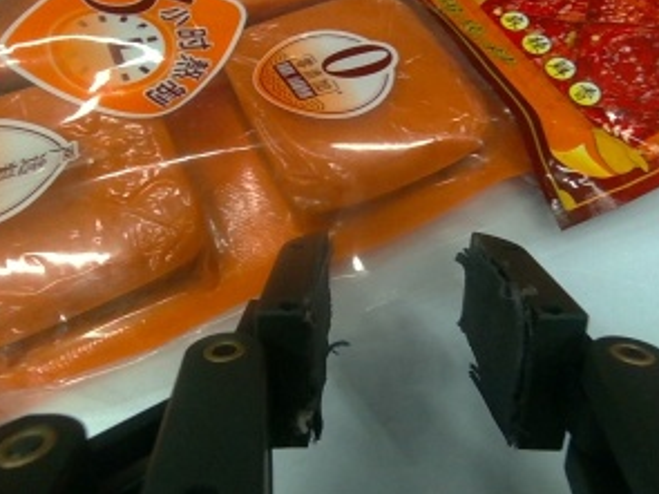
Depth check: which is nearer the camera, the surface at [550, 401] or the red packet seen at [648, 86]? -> Between the red packet seen at [648, 86] and the surface at [550, 401], the nearer to the camera turns out to be the surface at [550, 401].
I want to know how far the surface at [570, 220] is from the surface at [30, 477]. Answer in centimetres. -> Measured in 3D, the distance from the surface at [570, 220] to the surface at [30, 477] is 12.1 cm.
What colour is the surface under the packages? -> Whitish grey
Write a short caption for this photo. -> An open black gripper hovers over a pale surface near shiny plastic food packages.
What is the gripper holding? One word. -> Nothing
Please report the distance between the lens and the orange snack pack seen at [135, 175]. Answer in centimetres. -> The camera's distance to the orange snack pack seen at [135, 175] comes out to 11.7 cm.
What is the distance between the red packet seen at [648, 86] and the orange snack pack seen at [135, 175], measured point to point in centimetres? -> distance from the red packet seen at [648, 86] to the orange snack pack seen at [135, 175] is roughly 14.1 cm
